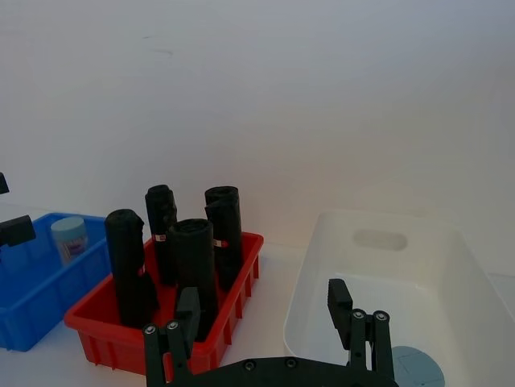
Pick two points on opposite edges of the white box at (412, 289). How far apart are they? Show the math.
True size ≈ 17.9 cm
Opposite edges: (401, 345), (426, 220)
Size in pixels = sqrt((426 - 401)^2 + (345 - 220)^2) = 127 px
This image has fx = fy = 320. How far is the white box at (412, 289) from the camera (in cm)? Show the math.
Distance = focal length * true size / size in pixels = 320 * 17.9 / 127 = 45.1 cm
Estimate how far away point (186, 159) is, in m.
0.612
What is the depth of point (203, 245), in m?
0.347
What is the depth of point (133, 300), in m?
0.397
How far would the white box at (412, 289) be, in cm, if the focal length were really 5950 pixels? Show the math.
Distance = focal length * true size / size in pixels = 5950 * 17.9 / 127 = 838.6 cm
